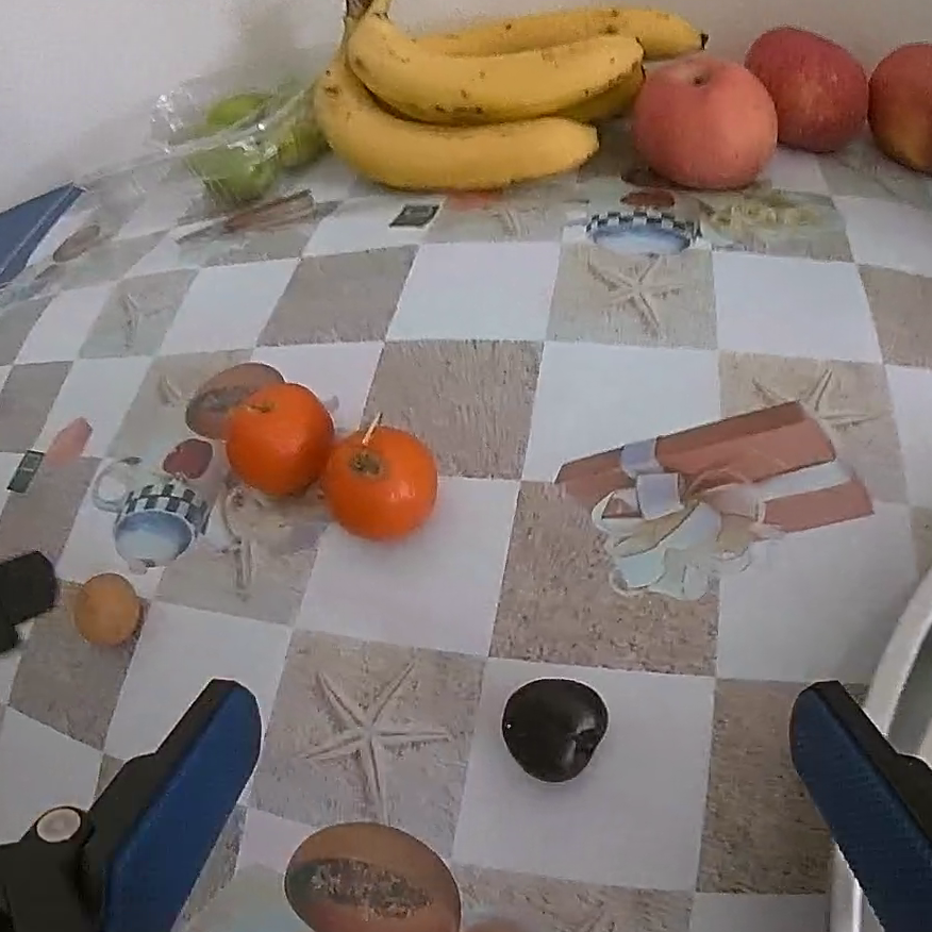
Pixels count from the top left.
> What's the distance from my viewpoint to the glossy checked oilcloth?
1: 44.3 cm 2: 24.6 cm 3: 79.6 cm
2: 24.6 cm
> Estimate the distance between the camera and the dark purple round plum.
1: 15.7 cm 2: 34.0 cm
1: 15.7 cm
> How broad is the dark purple round plum?
1: 5.2 cm 2: 2.6 cm
2: 2.6 cm
> what's the real distance the dark purple round plum at (x=553, y=730) to the glossy checked oilcloth at (x=450, y=379)
1: 31.1 cm 2: 6.5 cm 3: 68.4 cm 4: 14.2 cm
4: 14.2 cm
